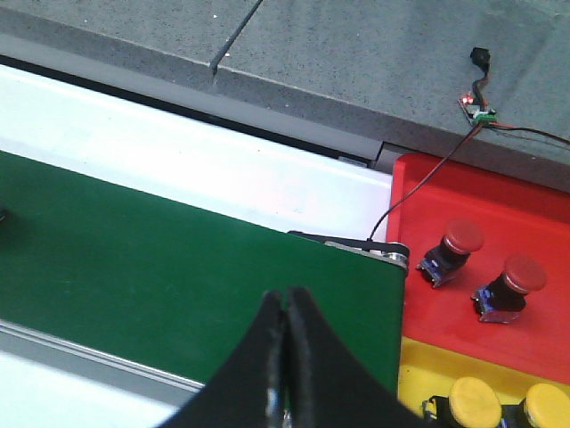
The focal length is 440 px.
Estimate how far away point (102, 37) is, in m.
0.528
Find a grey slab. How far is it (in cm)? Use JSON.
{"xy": [370, 70], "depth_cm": 55.6}
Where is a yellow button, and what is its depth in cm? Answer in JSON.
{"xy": [474, 403], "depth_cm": 31.9}
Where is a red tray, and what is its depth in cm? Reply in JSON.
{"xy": [523, 218], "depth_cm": 55.3}
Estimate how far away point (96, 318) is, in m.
0.328
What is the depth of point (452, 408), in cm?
31.9
